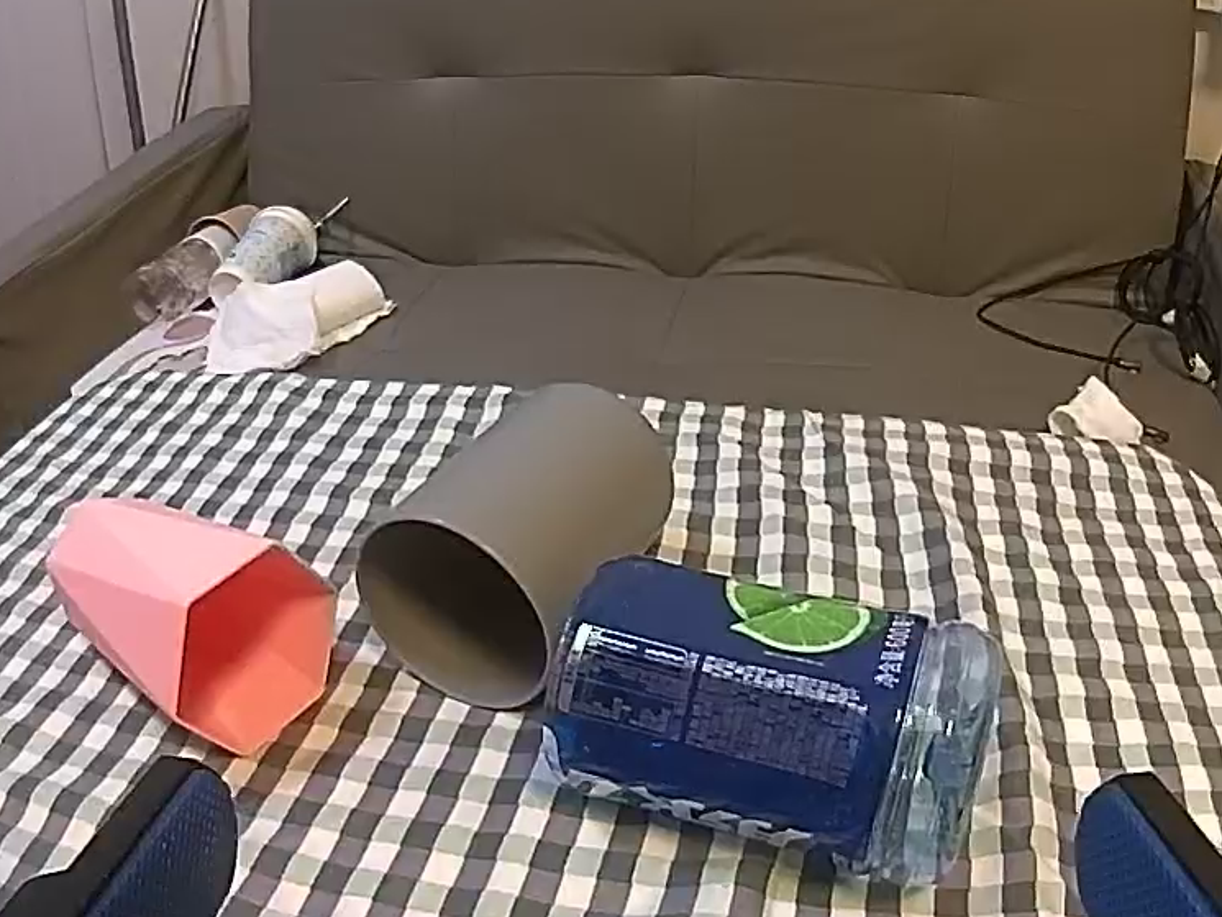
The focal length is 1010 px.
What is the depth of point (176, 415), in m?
0.471
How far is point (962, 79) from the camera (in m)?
1.042
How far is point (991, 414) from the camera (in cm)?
88.9
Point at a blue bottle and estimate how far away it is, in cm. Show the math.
Position in the image: (702, 698)
Edge pixels: (555, 659), (982, 765)
Span in pixels = sqrt((982 - 555)^2 + (765 - 659)^2) = 440 px
Physical span: about 10.9 cm
Depth = focal length * physical span / span in pixels = 1010 * 10.9 / 440 = 25.0 cm
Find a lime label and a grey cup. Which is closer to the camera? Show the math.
Lime label: pixel (802, 624), depth: about 25.3 cm
Grey cup: pixel (510, 491), depth: about 30.0 cm
Comparison: 25.3 < 30.0
Closer: lime label
